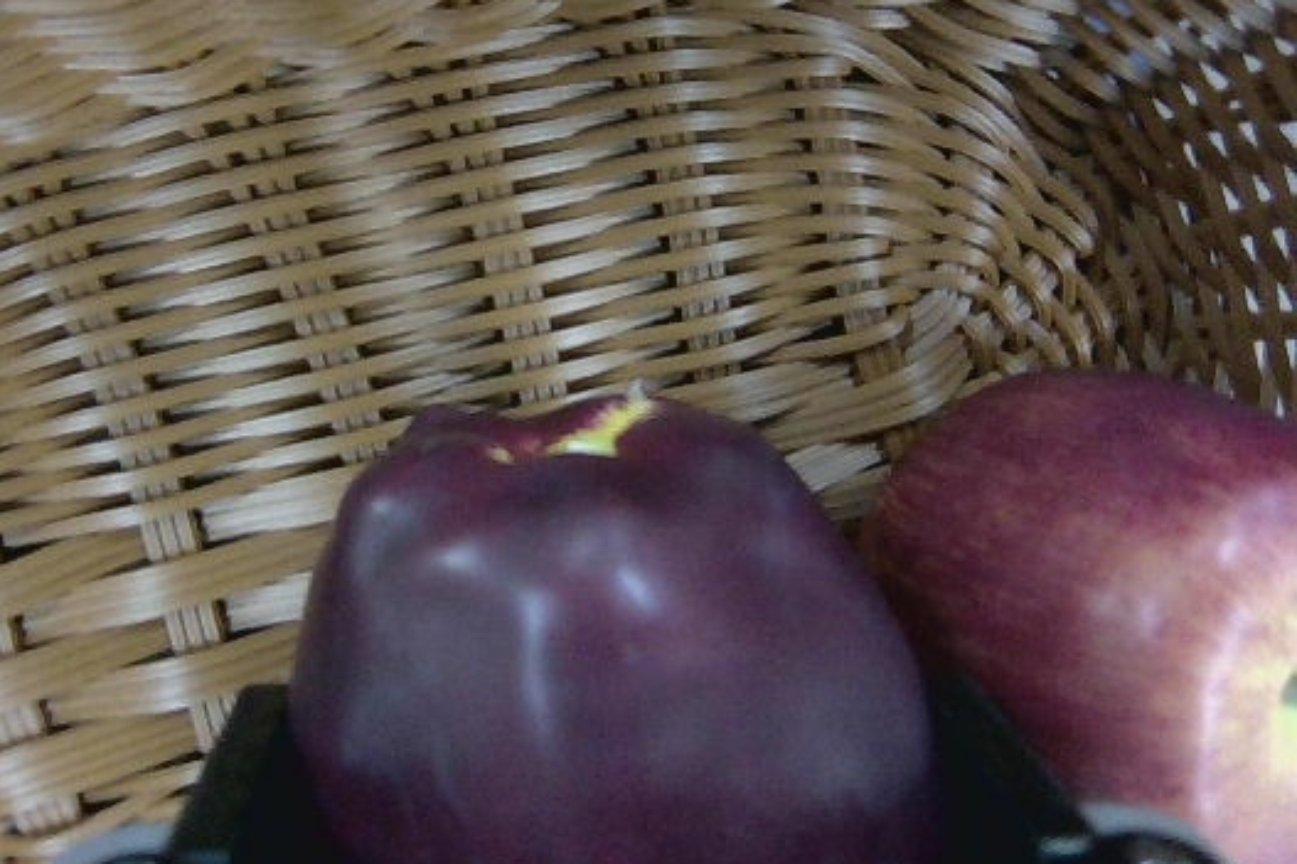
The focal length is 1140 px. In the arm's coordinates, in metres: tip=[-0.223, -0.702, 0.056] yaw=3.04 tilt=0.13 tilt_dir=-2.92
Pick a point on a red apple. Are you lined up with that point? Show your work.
Red apple: pixel (1081, 540)
Spot straight below the gripper: (598, 717)
Offset right in the picture ≈ 0.061 m
Offset up in the picture ≈ 0.026 m
Picture right, in the arm's axes = (cos(yaw), sin(yaw)) = (cos(3.04), sin(3.04)) = (-0.995, 0.101)
Picture up, in the arm's axes = (-sin(yaw), cos(yaw)) = (-0.101, -0.995)
Move = offset right * picture right + offset up * picture up = 0.061 * (-0.995, 0.101) + 0.026 * (-0.101, -0.995) = (-0.063, -0.020) m
New position = tip + move = (-0.223, -0.702) + (-0.063, -0.020) = (-0.286, -0.722) m
Length of the move = sqrt((-0.063)^2 + (-0.020)^2) = 0.066 m
Lined up (within 0.02 m)? 0.066 >= 0.02, so no
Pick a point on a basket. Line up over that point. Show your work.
Basket: pixel (222, 94)
Spot straight below the gripper: (598, 717)
Offset right in the picture ≈ -0.052 m
Offset up in the picture ≈ 0.089 m
Picture right, in the arm's axes = (cos(yaw), sin(yaw)) = (cos(3.04), sin(3.04)) = (-0.995, 0.101)
Picture up, in the arm's axes = (-sin(yaw), cos(yaw)) = (-0.101, -0.995)
Move = offset right * picture right + offset up * picture up = -0.052 * (-0.995, 0.101) + 0.089 * (-0.101, -0.995) = (0.043, -0.094) m
New position = tip + move = (-0.223, -0.702) + (0.043, -0.094) = (-0.180, -0.796) m
Length of the move = sqrt(0.043^2 + (-0.094)^2) = 0.103 m
Lined up to begin with (within 0.02 m)? 0.103 >= 0.02, so no
